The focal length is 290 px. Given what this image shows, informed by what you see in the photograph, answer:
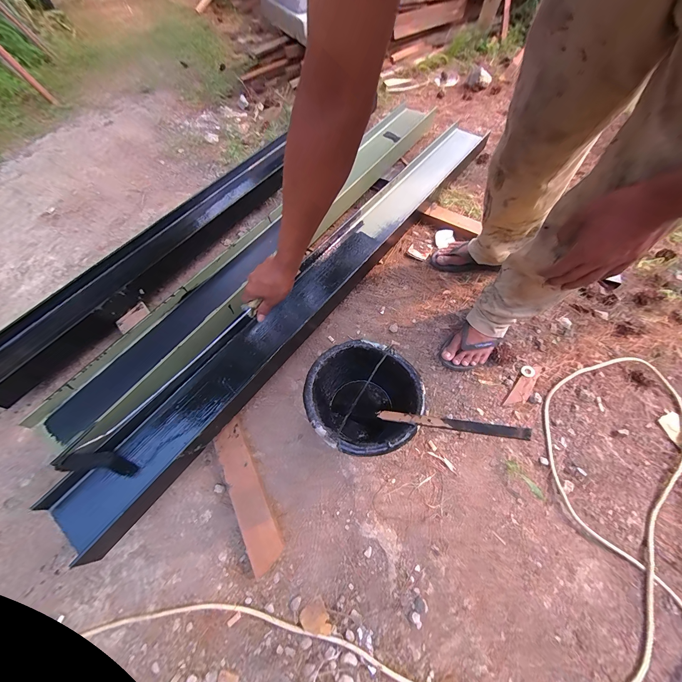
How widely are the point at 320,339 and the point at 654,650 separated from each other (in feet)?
3.04

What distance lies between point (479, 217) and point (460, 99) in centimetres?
97.6

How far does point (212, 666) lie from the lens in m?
0.55

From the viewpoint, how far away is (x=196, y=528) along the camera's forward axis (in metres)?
0.65

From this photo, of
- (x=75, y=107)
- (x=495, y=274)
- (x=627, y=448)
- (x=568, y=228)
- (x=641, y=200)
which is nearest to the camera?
(x=641, y=200)

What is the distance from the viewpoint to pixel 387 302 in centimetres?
91.0

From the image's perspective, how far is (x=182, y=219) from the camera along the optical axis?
39.46 inches

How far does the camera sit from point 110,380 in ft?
2.43

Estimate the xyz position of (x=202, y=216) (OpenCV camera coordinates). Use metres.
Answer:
(-0.505, -0.455, 1.046)

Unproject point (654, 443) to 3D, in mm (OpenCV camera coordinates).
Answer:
(763, 249, 698)

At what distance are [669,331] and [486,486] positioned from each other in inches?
28.03

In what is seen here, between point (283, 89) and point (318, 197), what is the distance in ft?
5.58

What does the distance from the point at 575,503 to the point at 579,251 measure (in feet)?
1.89

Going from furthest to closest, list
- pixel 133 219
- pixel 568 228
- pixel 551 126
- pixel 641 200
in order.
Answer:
pixel 133 219, pixel 551 126, pixel 568 228, pixel 641 200

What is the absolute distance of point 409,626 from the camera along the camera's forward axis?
22.23 inches

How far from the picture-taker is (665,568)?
58.3cm

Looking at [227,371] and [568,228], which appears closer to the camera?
[568,228]

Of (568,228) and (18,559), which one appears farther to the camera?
(18,559)

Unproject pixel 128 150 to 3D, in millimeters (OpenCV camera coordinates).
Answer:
(-1064, -955, 1434)

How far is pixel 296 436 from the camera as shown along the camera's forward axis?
2.437 feet

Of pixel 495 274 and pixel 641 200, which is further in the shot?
pixel 495 274

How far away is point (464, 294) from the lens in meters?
0.92

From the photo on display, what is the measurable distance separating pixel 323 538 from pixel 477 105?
6.827 ft
